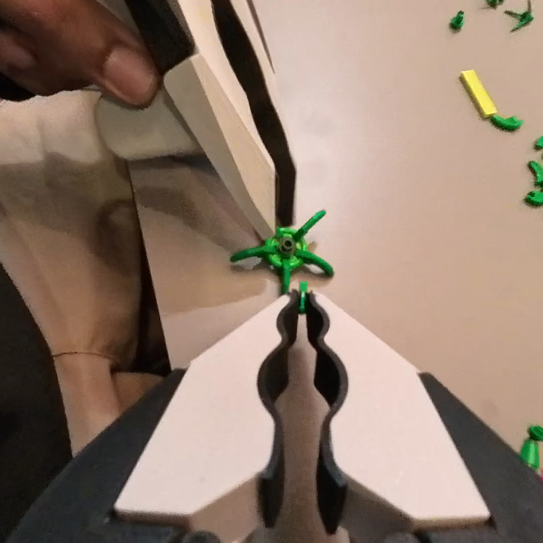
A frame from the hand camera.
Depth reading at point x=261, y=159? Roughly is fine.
Around 15 cm.
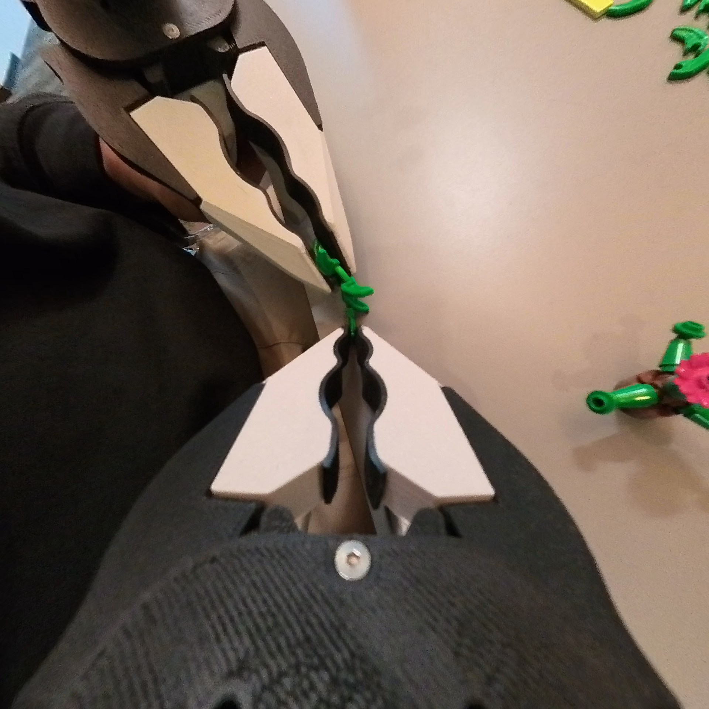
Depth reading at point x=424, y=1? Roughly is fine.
Around 20 cm.
